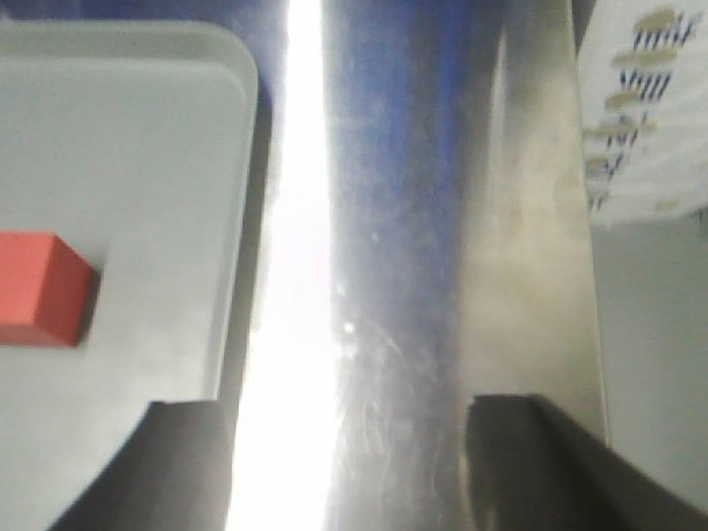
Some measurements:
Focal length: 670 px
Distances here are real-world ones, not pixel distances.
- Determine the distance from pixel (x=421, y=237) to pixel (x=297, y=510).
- 11.6cm
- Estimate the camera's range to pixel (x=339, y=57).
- 31.3cm
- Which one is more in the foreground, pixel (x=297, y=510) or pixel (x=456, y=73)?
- pixel (x=297, y=510)
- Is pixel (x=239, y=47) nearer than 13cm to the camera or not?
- no
